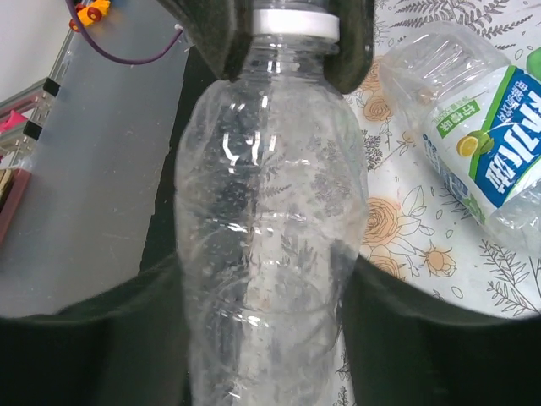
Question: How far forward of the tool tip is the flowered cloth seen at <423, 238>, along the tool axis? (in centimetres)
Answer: 5.2 cm

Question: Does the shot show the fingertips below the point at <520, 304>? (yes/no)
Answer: no

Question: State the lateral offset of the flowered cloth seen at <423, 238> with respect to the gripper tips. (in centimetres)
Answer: right by 10.9 cm

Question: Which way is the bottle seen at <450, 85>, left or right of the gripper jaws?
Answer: right

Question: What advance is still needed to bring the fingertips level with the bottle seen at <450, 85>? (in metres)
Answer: 0.104 m

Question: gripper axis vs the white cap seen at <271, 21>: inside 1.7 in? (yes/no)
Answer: no

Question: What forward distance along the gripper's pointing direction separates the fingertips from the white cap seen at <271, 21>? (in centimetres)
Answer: 0.7 cm

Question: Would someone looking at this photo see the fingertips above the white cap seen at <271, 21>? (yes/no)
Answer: no

